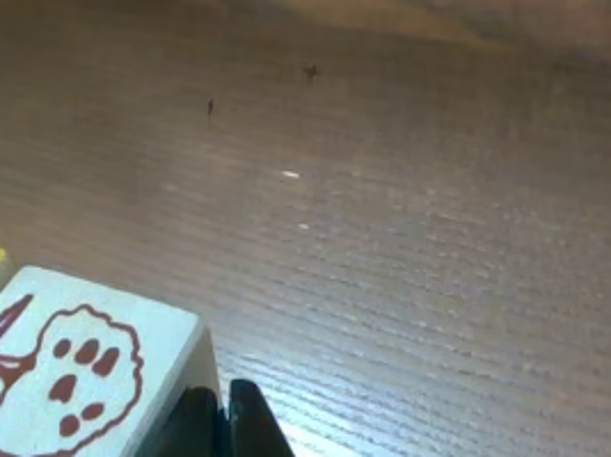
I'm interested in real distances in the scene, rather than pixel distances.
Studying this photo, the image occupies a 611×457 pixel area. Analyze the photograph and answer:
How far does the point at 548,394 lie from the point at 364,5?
0.426 feet

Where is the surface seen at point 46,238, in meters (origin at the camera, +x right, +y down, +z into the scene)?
(-0.098, 0.004, 0.272)

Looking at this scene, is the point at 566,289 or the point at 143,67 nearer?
the point at 566,289

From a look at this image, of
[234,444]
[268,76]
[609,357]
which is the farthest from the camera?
[268,76]

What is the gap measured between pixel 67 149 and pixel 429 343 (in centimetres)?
14.6

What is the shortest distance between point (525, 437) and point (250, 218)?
105mm

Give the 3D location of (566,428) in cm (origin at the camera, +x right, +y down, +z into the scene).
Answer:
(7.2, 5.6, 22.6)

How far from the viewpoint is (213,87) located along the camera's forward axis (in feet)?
0.836

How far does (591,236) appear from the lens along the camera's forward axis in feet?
0.738

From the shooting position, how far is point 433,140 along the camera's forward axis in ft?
0.774

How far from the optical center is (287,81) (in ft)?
0.813

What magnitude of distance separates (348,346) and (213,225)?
2.36 inches

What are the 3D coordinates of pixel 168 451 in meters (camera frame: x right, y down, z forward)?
(-0.014, 0.022, 0.074)

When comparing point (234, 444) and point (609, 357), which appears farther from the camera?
point (609, 357)

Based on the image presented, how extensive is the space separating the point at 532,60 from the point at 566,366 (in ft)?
0.294

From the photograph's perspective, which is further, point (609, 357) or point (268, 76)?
point (268, 76)

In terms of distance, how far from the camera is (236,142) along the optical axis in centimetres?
25.2

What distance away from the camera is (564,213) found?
0.744ft

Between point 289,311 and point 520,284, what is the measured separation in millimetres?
71

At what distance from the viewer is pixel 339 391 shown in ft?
0.798

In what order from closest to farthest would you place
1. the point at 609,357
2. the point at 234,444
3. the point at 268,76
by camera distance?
the point at 234,444 → the point at 609,357 → the point at 268,76

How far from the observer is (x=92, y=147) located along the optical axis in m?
0.267

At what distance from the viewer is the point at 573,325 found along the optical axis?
0.742ft
